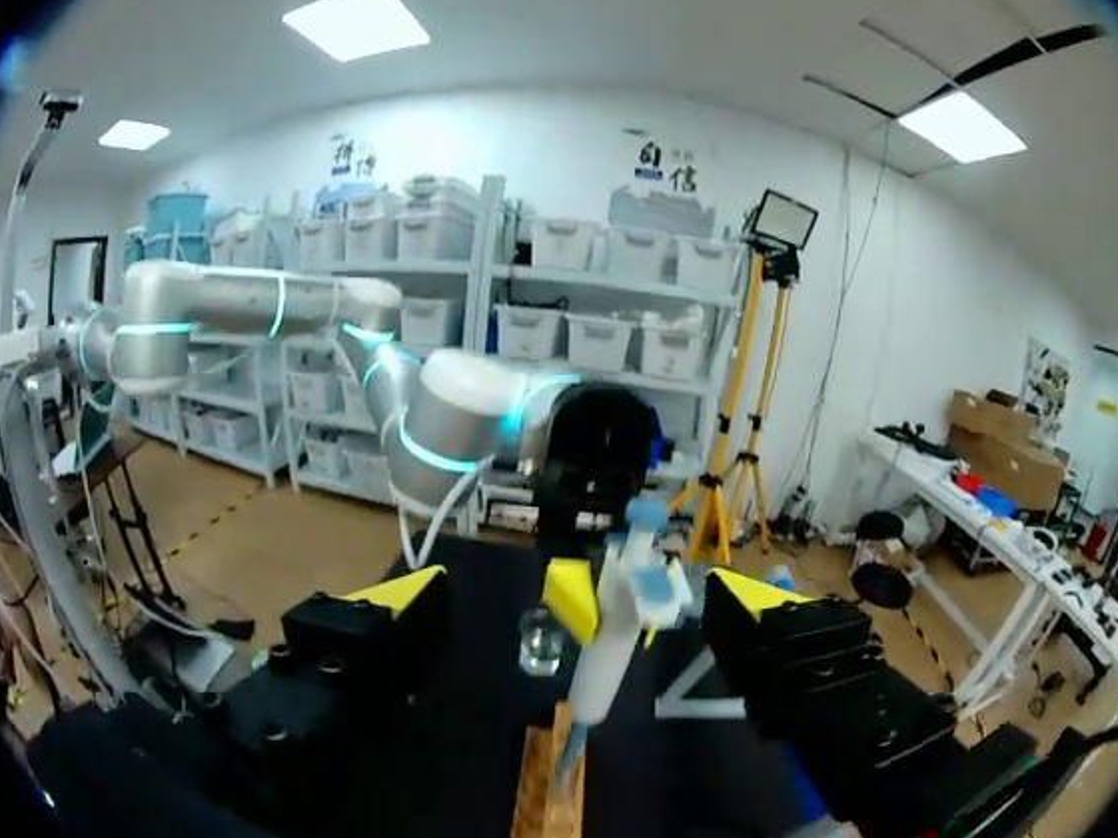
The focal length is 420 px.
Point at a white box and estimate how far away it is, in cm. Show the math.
Location: (595, 338)
Opposite edges: (570, 339), (628, 347)
Apparent span = sqrt((628 - 570)**2 + (347 - 339)**2) = 59 px
Real span ~ 24.3 cm
Depth = focal length * real span / apparent span = 420 * 24.3 / 59 = 173.0 cm
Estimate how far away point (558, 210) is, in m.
2.149
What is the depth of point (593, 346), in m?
1.761
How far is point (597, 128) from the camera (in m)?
1.996
